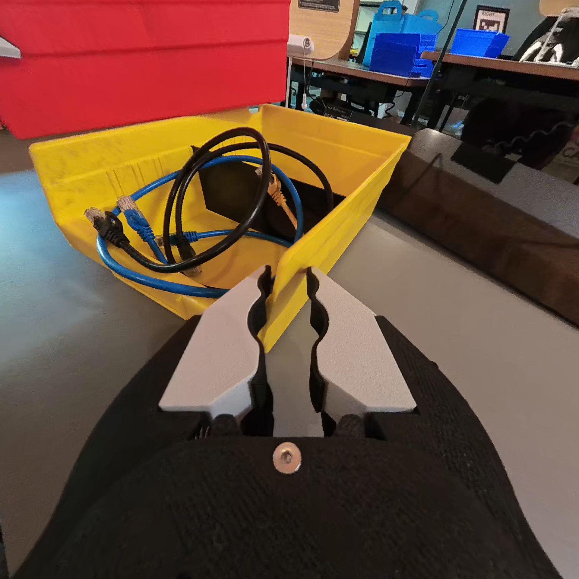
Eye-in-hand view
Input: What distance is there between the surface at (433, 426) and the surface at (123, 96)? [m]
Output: 0.322 m
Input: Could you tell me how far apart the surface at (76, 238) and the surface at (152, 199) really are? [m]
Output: 0.081 m
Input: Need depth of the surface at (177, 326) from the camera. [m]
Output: 0.198 m
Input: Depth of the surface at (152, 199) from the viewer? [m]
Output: 0.247 m
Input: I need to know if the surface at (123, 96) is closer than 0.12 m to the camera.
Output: nope
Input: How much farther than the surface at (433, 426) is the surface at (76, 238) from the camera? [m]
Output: 0.133 m
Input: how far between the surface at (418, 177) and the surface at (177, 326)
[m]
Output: 0.373 m
